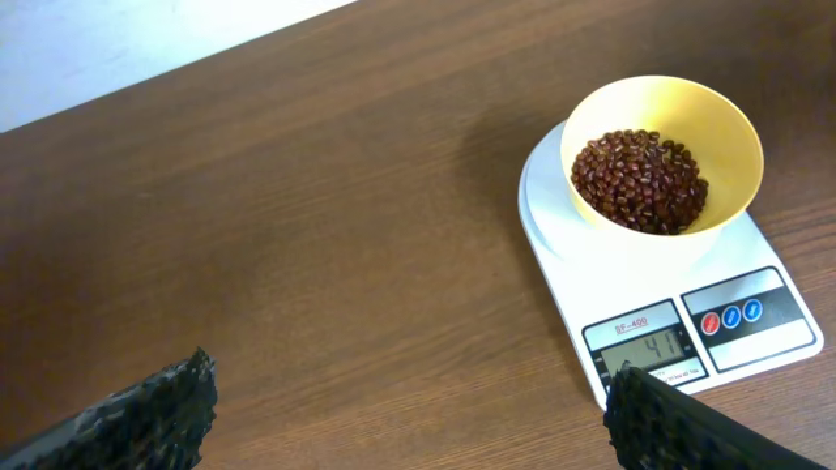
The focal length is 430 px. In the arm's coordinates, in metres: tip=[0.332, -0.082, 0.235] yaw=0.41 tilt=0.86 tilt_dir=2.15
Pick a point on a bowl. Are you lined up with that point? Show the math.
Bowl: pixel (661, 170)
Going straight down, the gripper lands at: (478, 401)
Offset right in the image ≈ 0.142 m
Offset up in the image ≈ 0.154 m
Image right, in the arm's axes = (cos(yaw), sin(yaw)) = (cos(0.41), sin(0.41)) = (0.917, 0.399)
Image up, in the arm's axes = (-sin(yaw), cos(yaw)) = (-0.399, 0.917)
Move = offset right · image right + offset up · image up = 0.142 · (0.917, 0.399) + 0.154 · (-0.399, 0.917) = (0.069, 0.198) m
Target = tip + move = (0.332, -0.082) + (0.069, 0.198) = (0.401, 0.116) m
Distance to move = √(0.069² + 0.198²) = 0.210 m
Lined up (within 0.02 m)? 0.210 ≥ 0.02, so no
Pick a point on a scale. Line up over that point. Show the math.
Scale: pixel (679, 300)
Going straight down, the gripper lands at: (478, 401)
Offset right in the image ≈ 0.146 m
Offset up in the image ≈ 0.066 m
Image right, in the arm's axes = (cos(yaw), sin(yaw)) = (cos(0.41), sin(0.41)) = (0.917, 0.399)
Image up, in the arm's axes = (-sin(yaw), cos(yaw)) = (-0.399, 0.917)
Move = offset right · image right + offset up · image up = 0.146 · (0.917, 0.399) + 0.066 · (-0.399, 0.917) = (0.108, 0.119) m
Target = tip + move = (0.332, -0.082) + (0.108, 0.119) = (0.440, 0.037) m
Distance to move = √(0.108² + 0.119²) = 0.161 m
Already lined up (within 0.02 m)? 0.161 ≥ 0.02, so no
